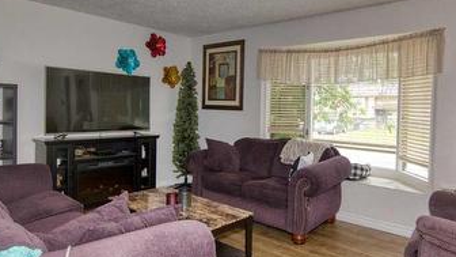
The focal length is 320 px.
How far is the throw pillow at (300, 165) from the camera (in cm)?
351.8
